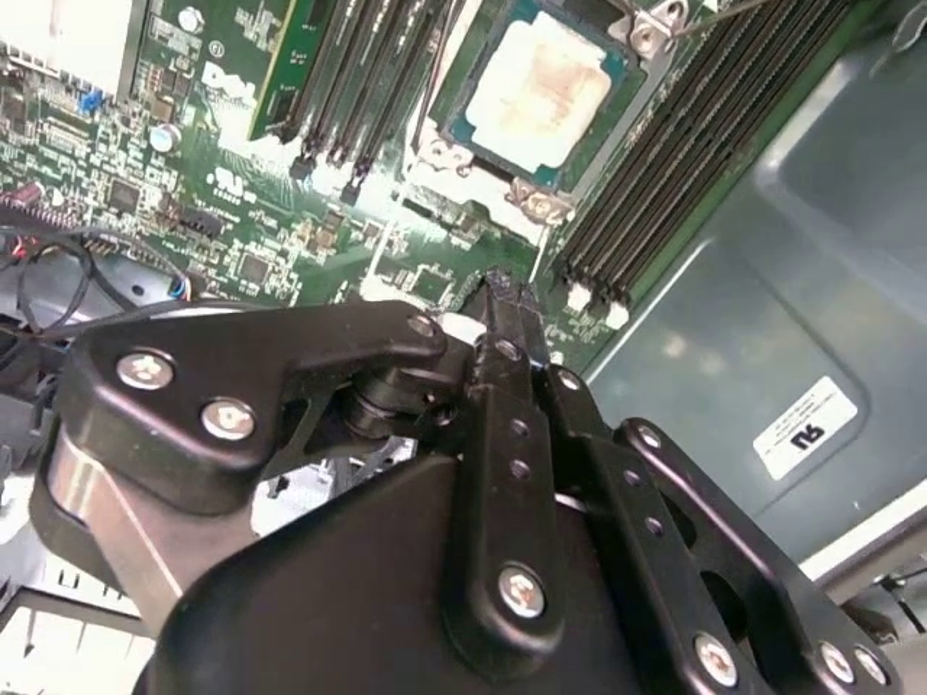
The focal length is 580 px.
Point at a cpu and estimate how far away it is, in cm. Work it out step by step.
Pixel: (543, 86)
Opposite edges: (486, 64), (589, 123)
Span in pixels = √((589 - 486)² + (123 - 64)²) = 119 px
Actual span ≈ 4.4 cm
Depth = focal length × actual span / span in pixels = 580 × 4.4 / 119 = 21.4 cm
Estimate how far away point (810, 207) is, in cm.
19.6
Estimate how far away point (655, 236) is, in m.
0.24
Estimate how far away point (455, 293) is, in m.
0.26
